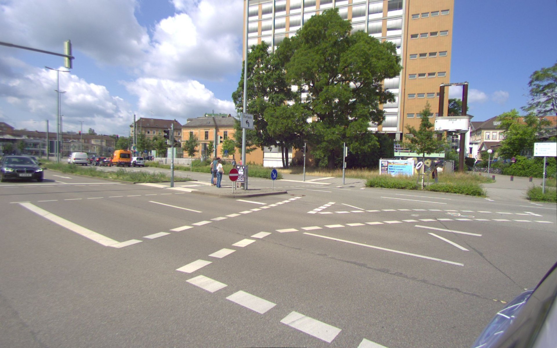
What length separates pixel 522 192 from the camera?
63.3 ft

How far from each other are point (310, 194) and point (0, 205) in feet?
37.6

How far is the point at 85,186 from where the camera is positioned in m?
14.7

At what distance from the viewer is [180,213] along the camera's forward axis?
309 inches

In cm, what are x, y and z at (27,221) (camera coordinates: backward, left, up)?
(-621, 533, -106)

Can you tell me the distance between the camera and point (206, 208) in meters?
8.85

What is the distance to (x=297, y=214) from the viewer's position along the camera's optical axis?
8472 mm

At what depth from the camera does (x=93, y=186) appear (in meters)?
14.4

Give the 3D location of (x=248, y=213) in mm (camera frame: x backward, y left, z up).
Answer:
(-8411, 770, -1196)

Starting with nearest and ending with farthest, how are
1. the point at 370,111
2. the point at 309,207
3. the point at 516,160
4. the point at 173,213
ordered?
the point at 173,213 → the point at 309,207 → the point at 370,111 → the point at 516,160

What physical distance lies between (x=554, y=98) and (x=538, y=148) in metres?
31.5

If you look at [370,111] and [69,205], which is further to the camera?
[370,111]

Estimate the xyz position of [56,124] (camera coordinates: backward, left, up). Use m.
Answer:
(-37.33, 28.27, 5.72)

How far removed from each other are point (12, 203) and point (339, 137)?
29.5 meters

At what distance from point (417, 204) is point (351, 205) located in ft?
10.9

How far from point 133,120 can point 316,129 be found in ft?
161

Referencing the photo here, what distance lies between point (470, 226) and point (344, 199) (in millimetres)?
5821

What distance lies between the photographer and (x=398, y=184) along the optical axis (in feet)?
69.7

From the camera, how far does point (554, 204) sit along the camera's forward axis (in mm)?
14997

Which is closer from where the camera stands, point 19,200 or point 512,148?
point 19,200

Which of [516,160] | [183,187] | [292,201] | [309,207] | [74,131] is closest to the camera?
[309,207]

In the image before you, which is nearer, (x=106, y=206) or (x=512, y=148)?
(x=106, y=206)

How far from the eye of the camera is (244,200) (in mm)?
11312
